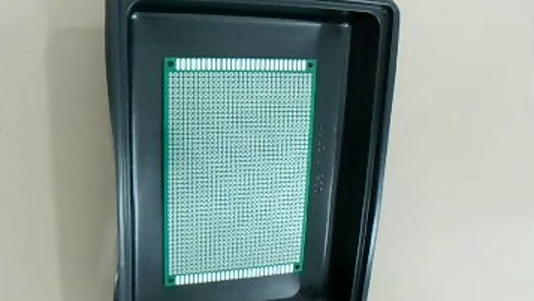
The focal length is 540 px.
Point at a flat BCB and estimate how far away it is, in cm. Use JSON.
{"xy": [237, 168], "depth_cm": 27.2}
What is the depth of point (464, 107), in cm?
30.3
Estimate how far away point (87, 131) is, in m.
0.251
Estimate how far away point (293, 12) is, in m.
0.244
